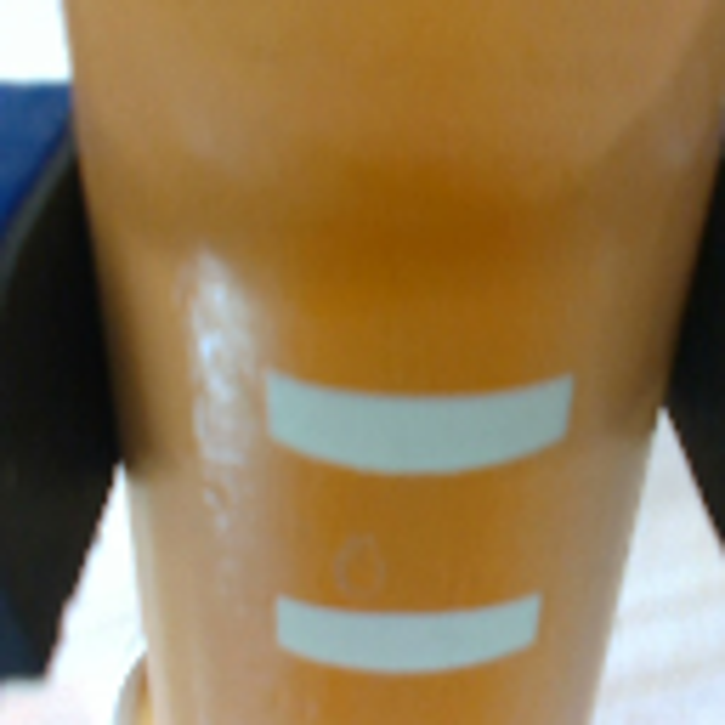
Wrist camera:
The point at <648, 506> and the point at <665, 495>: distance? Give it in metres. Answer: 0.006 m
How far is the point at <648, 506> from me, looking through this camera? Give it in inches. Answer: 9.5 in
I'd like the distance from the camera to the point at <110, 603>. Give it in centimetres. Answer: 24.8 cm
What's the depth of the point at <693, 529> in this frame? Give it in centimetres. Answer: 24.4 cm
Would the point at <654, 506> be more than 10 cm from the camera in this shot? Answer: Yes
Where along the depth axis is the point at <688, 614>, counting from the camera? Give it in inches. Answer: 10.1 in
